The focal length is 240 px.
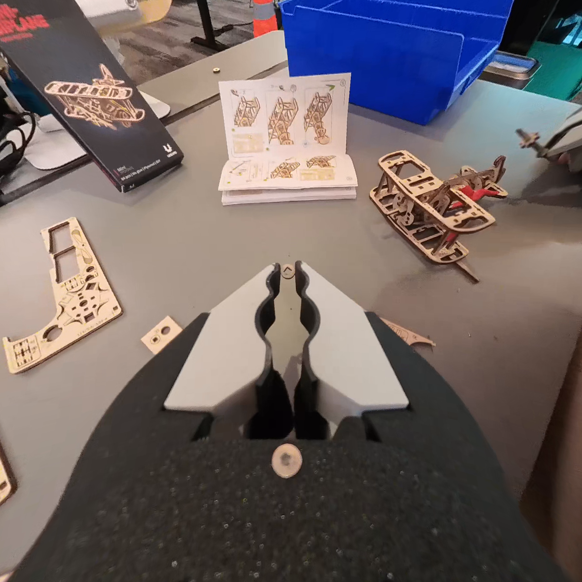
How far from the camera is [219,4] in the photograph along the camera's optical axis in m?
2.998

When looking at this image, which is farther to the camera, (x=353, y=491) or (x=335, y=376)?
(x=335, y=376)

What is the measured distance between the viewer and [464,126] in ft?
1.209

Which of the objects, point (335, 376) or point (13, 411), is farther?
point (13, 411)

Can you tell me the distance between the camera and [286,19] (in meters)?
0.379

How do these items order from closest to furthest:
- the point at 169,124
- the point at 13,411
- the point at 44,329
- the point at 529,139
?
the point at 13,411 → the point at 44,329 → the point at 529,139 → the point at 169,124

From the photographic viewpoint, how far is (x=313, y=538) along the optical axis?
0.040m

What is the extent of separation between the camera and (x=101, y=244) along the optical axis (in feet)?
0.903

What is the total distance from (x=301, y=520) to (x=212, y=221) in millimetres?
289

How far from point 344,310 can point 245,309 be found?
40mm

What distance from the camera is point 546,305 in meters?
0.219

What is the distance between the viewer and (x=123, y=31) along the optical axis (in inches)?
12.31

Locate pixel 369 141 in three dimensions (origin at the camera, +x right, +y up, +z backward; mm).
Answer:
(115, 219, -358)

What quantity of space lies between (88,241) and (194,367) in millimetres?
297

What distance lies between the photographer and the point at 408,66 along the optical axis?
32.9 centimetres

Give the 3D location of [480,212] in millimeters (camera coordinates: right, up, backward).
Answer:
(163, 67, -211)

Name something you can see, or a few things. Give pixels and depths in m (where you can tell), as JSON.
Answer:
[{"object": "booklet", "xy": [288, 138], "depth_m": 0.333}, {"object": "disc", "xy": [287, 271], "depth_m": 0.247}, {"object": "plane", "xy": [436, 209]}]

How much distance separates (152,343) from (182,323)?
0.028 metres
